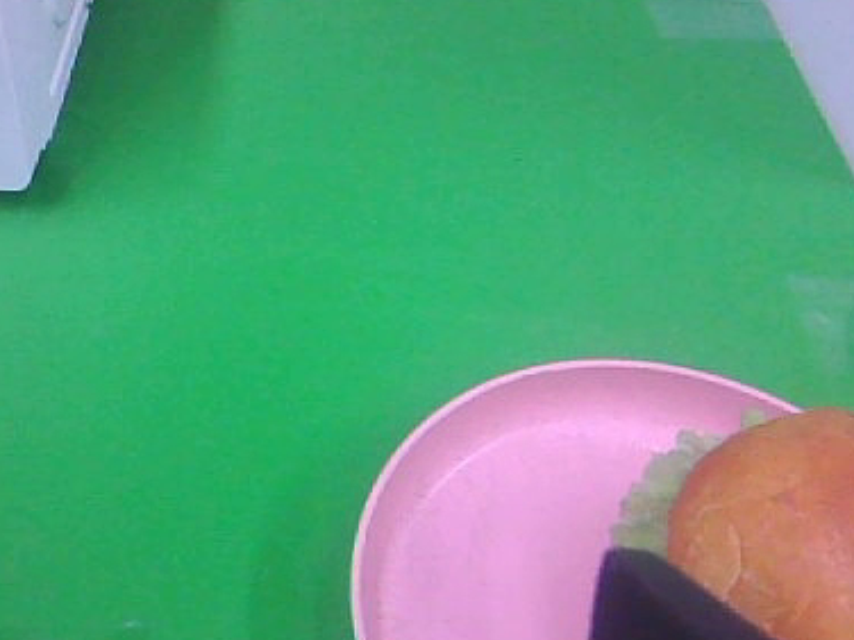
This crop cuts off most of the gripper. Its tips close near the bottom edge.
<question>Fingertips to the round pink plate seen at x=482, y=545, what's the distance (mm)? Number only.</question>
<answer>301</answer>
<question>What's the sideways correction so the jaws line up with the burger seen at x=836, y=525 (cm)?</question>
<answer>right: 14.8</answer>
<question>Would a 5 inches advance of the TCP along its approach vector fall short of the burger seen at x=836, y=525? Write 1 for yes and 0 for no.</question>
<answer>1</answer>
